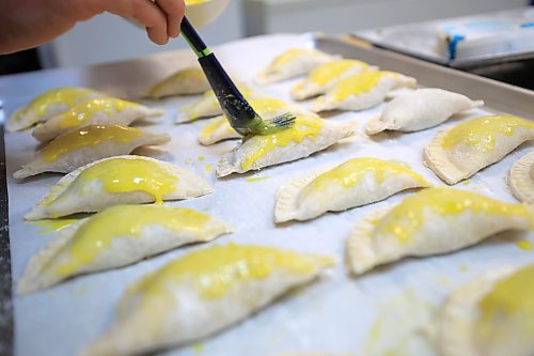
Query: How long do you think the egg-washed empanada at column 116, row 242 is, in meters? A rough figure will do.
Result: That's around 0.13 m.
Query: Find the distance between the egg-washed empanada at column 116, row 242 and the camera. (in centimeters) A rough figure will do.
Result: Roughly 47 cm from the viewpoint.
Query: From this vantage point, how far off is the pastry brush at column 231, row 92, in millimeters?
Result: Looks like 602 mm.
